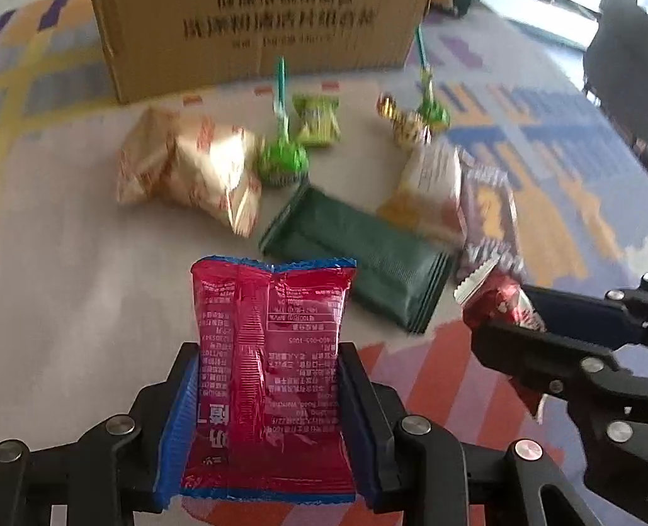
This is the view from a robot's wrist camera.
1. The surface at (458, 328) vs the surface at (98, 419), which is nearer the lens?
the surface at (98, 419)
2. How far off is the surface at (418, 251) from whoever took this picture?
7.5 inches
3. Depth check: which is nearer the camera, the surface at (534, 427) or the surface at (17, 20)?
the surface at (534, 427)
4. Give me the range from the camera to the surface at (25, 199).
6.9 inches
